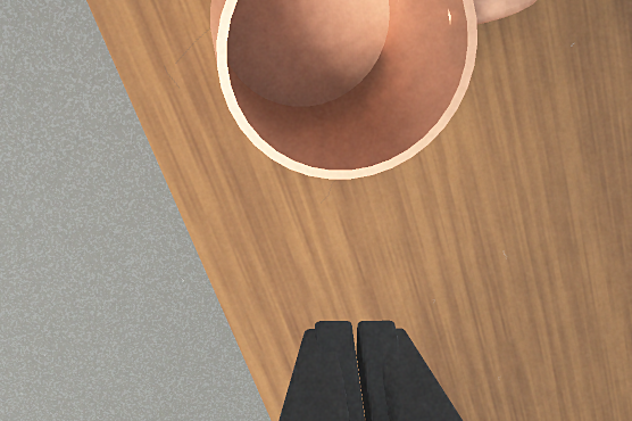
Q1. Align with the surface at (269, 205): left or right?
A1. left

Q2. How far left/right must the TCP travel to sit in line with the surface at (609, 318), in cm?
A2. right: 16.3 centimeters

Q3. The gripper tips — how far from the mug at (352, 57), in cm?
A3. 20.3 centimeters

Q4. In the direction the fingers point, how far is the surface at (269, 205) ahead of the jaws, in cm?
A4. 19.8 centimeters

